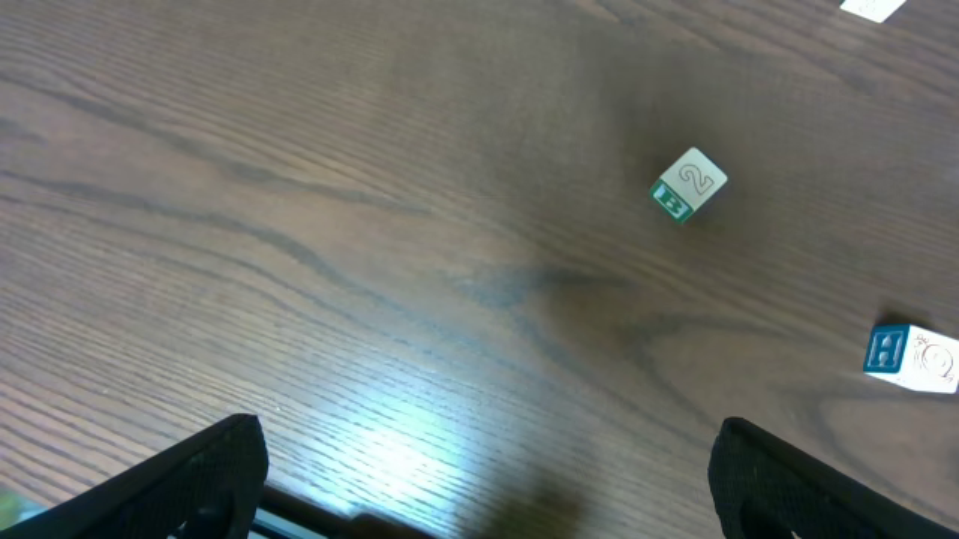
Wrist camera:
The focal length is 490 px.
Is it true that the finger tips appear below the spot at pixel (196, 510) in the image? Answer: No.
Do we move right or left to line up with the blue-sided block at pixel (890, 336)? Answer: Right, judging by the image.
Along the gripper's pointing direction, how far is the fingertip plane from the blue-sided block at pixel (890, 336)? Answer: Around 16.9 centimetres forward.
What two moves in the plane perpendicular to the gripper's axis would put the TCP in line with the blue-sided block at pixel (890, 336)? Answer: Go 24.3 centimetres right and 8.9 centimetres down.
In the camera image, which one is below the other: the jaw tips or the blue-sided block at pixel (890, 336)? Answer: The jaw tips appear below the blue-sided block at pixel (890, 336) in the camera image.
